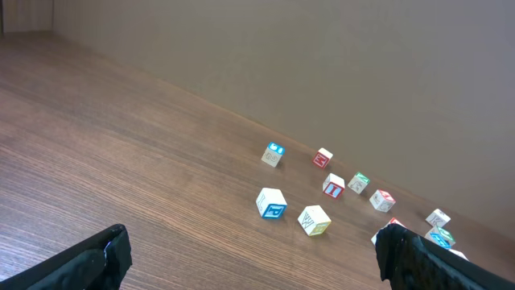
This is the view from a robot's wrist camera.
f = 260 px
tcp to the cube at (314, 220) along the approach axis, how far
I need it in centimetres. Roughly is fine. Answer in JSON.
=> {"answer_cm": 21}
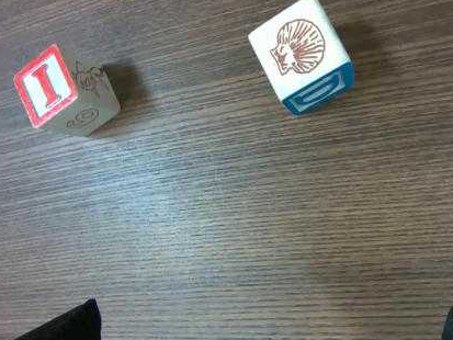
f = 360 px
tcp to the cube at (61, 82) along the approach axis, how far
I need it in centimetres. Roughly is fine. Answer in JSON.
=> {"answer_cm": 10}
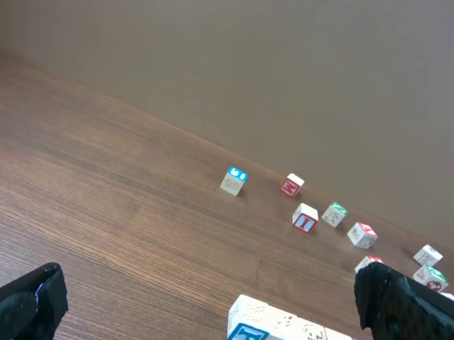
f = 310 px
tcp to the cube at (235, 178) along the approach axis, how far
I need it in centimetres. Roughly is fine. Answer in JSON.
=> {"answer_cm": 35}
